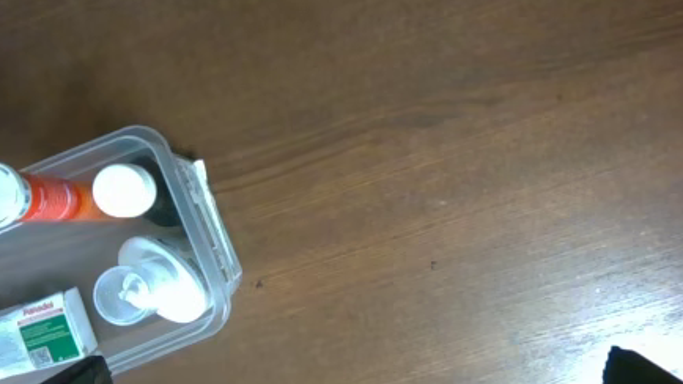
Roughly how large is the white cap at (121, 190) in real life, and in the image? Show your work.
True size ≈ 3.4 cm
Opposite edges: (93, 190), (156, 190)
Size in the image = 156 - 93 = 63 px
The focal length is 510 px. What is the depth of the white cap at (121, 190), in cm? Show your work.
Depth = focal length * true size / size in the image = 510 * 3.4 / 63 = 27.5 cm
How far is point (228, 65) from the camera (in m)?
0.396
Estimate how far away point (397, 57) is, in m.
0.391
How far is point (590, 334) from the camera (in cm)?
38.9
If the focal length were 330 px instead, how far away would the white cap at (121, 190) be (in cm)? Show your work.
Depth = focal length * true size / size in the image = 330 * 3.4 / 63 = 17.8 cm
